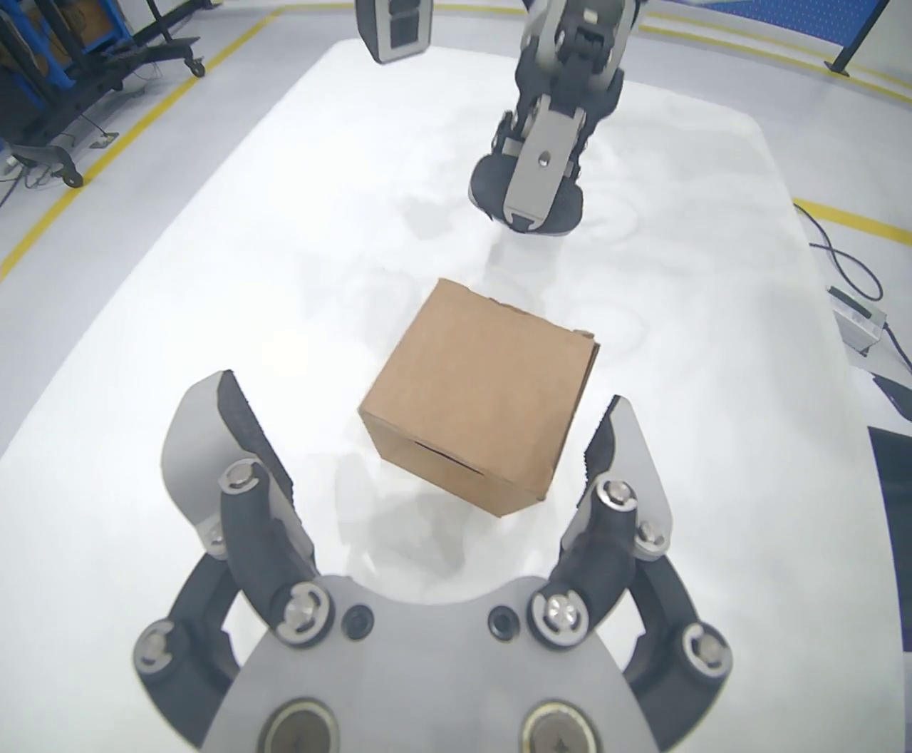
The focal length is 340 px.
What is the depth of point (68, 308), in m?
1.046
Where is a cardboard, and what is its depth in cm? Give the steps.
Location: (473, 401)
Edges: (385, 364), (566, 434)
Span in pixels = √((566 - 385)² + (434 - 364)²) = 194 px
Physical span ≈ 8.0 cm
Depth = focal length × physical span / span in pixels = 340 × 8.0 / 194 = 14.0 cm
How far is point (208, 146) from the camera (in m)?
1.411
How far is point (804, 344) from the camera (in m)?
0.256
